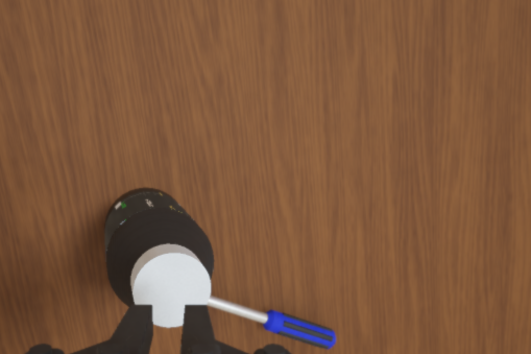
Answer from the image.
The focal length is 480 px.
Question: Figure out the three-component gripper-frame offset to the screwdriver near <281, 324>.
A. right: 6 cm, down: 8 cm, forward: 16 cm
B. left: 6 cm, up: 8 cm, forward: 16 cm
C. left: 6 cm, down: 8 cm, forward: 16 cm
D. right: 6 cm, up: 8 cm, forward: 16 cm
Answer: A.

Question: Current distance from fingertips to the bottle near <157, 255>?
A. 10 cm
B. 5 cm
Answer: B.

